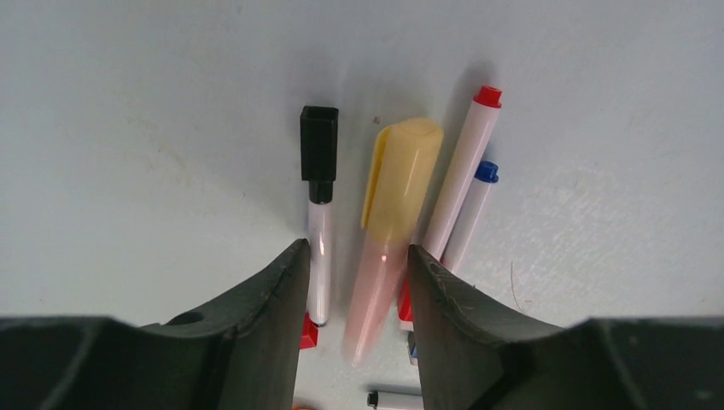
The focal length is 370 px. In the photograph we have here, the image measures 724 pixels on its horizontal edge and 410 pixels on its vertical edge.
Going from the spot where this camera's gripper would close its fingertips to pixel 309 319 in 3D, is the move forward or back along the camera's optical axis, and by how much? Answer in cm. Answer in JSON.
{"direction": "forward", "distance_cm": 2.4}

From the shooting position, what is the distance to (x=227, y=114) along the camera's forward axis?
0.412ft

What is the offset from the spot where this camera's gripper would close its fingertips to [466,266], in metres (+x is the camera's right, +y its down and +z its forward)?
(0.048, 0.010, 0.017)

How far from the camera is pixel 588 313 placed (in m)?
0.186

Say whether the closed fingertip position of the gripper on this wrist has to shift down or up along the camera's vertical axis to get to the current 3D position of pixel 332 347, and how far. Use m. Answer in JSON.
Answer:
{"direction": "down", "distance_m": 0.057}

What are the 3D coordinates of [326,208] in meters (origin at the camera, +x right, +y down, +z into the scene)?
(-0.014, 0.001, 0.138)

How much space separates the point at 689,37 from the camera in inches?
4.55

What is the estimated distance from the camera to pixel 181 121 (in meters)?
0.126

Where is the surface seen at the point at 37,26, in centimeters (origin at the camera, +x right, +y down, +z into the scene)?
(-9.8, -5.4, 10.9)

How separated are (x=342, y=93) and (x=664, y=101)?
112 millimetres

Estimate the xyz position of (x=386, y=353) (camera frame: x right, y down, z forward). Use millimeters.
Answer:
(12, 80, 199)

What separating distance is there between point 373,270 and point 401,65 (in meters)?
0.077

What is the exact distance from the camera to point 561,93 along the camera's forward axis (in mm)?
124

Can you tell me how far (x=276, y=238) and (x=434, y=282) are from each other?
8.0 cm

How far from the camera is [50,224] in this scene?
148 millimetres

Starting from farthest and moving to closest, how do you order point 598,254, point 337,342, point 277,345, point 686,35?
point 337,342 > point 598,254 > point 686,35 > point 277,345

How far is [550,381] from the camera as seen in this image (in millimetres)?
41

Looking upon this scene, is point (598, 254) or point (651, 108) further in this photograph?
point (598, 254)

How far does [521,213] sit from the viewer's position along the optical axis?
15.1 centimetres

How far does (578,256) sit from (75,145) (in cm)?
20.8

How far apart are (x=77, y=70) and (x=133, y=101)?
0.018 meters

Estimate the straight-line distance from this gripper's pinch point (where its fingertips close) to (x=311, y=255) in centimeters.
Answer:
2.0

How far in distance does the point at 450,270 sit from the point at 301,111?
0.089m

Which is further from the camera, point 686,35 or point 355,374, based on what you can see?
point 355,374

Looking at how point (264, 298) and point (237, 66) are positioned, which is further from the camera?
point (237, 66)

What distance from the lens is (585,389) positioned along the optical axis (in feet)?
0.114

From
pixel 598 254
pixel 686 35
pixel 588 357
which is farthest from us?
pixel 598 254
